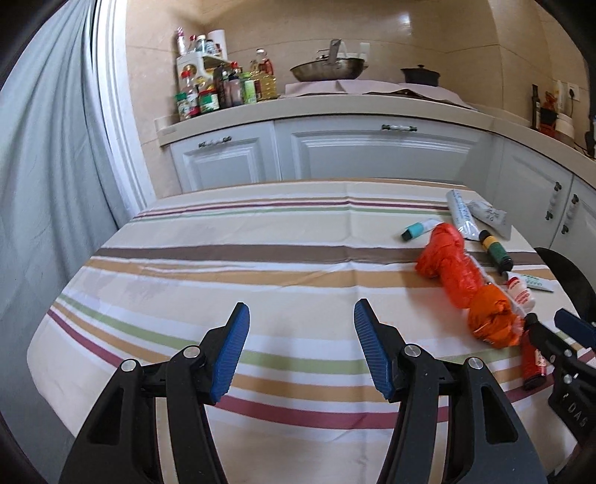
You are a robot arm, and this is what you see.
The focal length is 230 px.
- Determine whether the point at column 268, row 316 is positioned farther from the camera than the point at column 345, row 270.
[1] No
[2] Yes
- 1
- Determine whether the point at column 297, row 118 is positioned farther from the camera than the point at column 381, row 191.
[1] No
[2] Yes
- 2
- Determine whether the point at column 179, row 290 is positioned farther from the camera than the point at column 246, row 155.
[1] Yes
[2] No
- 2
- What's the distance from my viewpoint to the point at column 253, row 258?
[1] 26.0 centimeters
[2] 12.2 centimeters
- 1
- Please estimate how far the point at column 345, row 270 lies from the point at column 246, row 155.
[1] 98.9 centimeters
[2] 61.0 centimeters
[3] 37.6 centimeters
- 2
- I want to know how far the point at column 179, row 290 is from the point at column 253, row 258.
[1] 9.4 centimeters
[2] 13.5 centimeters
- 1
